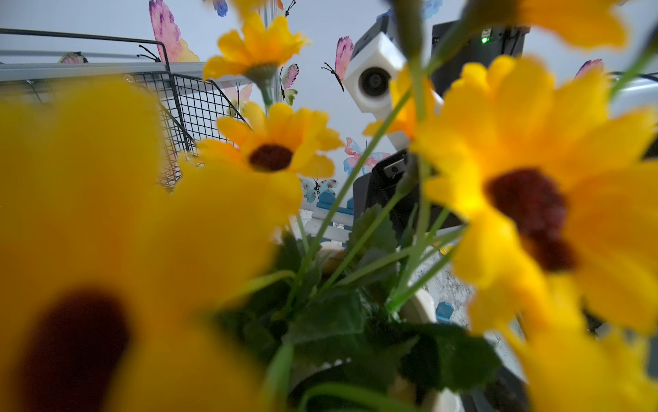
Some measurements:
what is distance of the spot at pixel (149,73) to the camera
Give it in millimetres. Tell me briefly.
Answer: 330 mm from the camera.
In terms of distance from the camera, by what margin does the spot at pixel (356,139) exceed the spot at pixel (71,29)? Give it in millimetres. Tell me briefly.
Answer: Roughly 467 mm.
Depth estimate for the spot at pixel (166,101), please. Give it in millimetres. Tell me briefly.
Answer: Approximately 367 mm.
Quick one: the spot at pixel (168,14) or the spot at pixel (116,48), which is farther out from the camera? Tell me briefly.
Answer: I'd go with the spot at pixel (168,14).
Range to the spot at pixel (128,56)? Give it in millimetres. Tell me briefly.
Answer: I'd estimate 327 mm.
